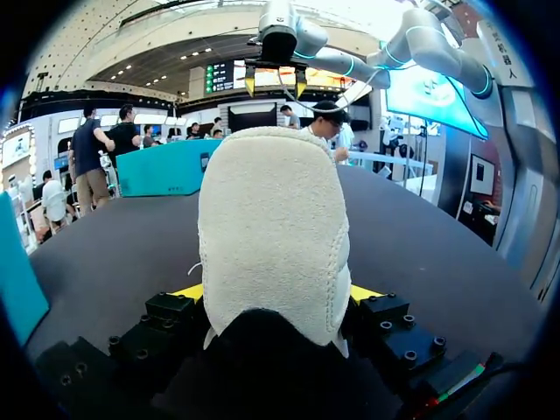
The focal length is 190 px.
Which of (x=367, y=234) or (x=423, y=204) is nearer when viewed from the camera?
(x=367, y=234)

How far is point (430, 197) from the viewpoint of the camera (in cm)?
144.1

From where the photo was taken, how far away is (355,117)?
480.6 cm

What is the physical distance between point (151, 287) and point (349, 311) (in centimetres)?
17.1

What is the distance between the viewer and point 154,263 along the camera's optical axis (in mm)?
174

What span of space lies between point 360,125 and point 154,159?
579.4cm

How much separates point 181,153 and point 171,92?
8045mm

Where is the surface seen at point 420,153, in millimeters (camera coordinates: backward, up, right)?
(-2628, 1167, 2720)

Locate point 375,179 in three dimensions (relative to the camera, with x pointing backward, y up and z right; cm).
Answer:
(-62.0, 13.0, 36.7)

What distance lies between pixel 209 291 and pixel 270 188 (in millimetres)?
43

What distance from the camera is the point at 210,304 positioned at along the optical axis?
0.198ft

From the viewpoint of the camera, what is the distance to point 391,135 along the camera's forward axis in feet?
6.53

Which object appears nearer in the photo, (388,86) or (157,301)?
(157,301)

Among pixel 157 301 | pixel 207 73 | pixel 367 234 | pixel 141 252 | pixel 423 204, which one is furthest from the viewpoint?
pixel 207 73

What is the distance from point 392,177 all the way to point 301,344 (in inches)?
142.37

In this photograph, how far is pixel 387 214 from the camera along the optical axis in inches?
12.17

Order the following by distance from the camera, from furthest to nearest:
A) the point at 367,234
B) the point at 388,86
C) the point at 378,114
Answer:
1. the point at 378,114
2. the point at 388,86
3. the point at 367,234

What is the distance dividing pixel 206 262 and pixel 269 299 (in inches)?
1.02

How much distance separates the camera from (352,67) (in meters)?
0.47

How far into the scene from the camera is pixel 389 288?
142 millimetres

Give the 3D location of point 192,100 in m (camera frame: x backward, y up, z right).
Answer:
(-5.707, 4.501, -3.357)

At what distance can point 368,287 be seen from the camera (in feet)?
0.48

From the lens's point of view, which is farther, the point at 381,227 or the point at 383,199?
the point at 383,199
